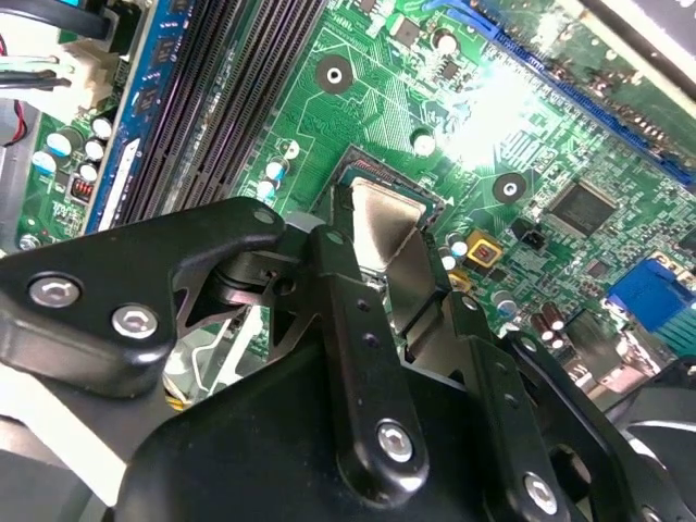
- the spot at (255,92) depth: 141 mm
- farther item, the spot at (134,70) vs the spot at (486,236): the spot at (486,236)
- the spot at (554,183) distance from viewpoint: 159 mm
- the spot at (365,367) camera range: 75 mm
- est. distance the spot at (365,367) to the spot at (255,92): 104 mm
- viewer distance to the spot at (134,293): 70 mm
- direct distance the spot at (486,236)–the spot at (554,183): 31 mm
